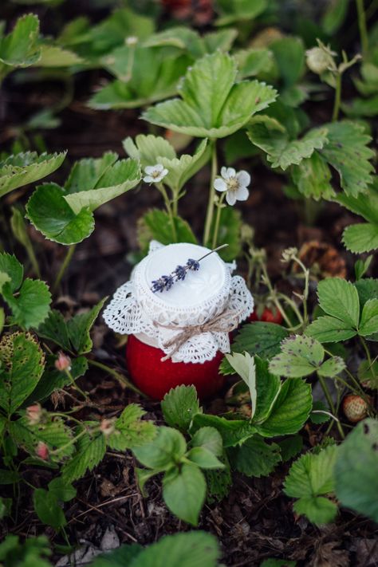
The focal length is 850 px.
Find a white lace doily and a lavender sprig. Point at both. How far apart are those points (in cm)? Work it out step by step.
White lace doily: pixel (179, 301), depth ≈ 56.8 cm
Lavender sprig: pixel (179, 273), depth ≈ 57.1 cm
Difference across the image ≈ 1.9 cm
Depth difference = 57.1 - 56.8 = 0.3 cm
Total distance = √(difference across the image² + depth difference²) = √(1.9² + 0.3²) = 1.9 cm
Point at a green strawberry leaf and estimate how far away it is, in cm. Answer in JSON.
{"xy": [212, 100], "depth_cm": 65.3}
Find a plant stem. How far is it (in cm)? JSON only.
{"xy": [210, 194], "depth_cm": 67.1}
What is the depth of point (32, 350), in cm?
59.4
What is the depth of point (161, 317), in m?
0.570
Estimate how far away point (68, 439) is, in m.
0.569
